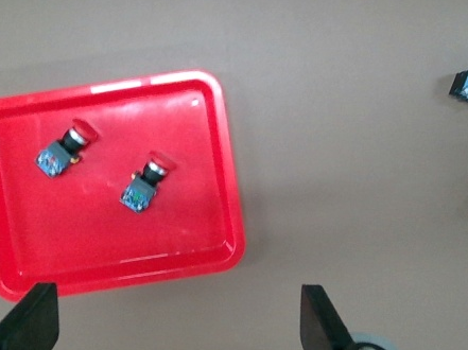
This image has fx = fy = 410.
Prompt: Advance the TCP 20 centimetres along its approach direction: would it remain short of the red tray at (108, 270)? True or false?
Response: True.

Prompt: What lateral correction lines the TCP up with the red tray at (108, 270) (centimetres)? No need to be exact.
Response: left by 12

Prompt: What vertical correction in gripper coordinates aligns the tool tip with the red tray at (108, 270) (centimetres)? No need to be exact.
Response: down by 15

